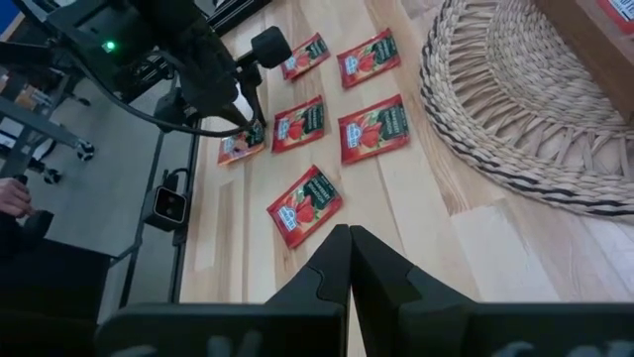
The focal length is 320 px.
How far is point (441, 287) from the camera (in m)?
0.065
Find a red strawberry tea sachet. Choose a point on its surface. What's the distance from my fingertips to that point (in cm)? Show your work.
Where the fingertips would meet: at (349, 235), depth ≈ 10.9 cm
Red strawberry tea sachet: at (372, 58), depth ≈ 39.4 cm
Forward = object depth − fingertip depth = 39.4 − 10.9 = 28.5 cm
Right of the fingertips ≈ 5.7 cm
Down from the fingertips ≈ -16.9 cm
Straight-line distance = √(forward² + right² + down²) = √(28.5² + 5.7² + (-16.9)²) = 33.6 cm
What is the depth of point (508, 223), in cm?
23.8
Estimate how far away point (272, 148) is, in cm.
41.3
